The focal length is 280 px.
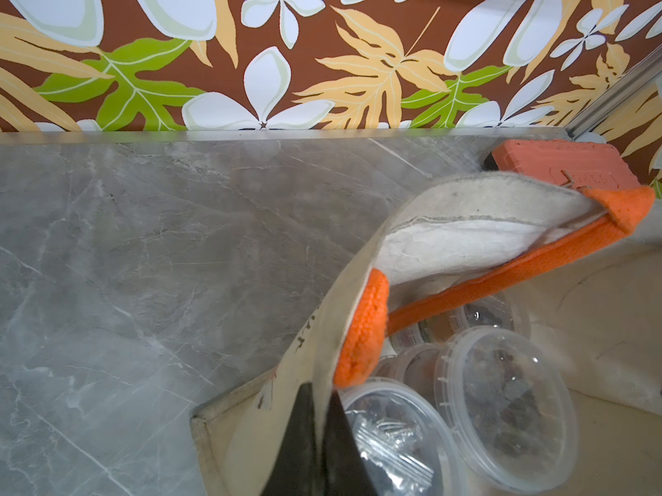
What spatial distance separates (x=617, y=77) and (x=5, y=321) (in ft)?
3.375

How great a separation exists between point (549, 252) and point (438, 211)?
0.266 feet

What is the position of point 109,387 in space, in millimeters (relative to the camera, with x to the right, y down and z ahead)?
(-206, 121, 247)

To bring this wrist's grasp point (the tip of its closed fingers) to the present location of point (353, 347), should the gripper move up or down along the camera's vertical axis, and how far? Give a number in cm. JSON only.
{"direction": "up", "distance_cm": 2.2}

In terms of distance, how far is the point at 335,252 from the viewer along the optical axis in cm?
36.8

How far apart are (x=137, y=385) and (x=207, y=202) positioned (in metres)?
0.201

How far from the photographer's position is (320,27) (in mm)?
342

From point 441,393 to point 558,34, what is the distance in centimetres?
58.1

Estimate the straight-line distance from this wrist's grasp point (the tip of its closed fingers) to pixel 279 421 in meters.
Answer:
0.017

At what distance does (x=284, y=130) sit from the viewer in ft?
1.465

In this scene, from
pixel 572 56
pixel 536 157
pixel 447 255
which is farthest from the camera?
pixel 572 56

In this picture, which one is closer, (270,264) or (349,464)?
(349,464)

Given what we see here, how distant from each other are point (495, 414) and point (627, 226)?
0.105m

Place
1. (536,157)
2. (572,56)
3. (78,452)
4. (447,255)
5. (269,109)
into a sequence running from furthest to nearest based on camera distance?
(572,56), (536,157), (269,109), (78,452), (447,255)

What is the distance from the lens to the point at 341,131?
0.478m

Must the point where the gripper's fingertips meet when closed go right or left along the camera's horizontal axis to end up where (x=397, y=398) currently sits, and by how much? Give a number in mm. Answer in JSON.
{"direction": "right", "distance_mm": 35}

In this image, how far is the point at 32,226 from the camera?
0.921 ft

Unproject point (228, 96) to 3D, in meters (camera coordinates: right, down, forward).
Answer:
(-0.146, -0.202, 0.385)

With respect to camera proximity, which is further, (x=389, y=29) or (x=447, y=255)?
(x=389, y=29)

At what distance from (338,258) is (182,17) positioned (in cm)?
31.0

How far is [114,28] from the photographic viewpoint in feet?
0.919

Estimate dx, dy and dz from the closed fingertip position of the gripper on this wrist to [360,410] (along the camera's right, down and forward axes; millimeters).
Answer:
(18, 16, 26)

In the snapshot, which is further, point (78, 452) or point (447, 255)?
point (78, 452)

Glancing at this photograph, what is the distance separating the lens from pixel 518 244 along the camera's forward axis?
6.68 inches

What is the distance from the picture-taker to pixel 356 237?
15.17 inches

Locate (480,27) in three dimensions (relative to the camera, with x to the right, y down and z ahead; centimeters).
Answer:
(21.1, -29.5, 40.6)

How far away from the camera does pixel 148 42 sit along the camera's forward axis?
0.984 ft
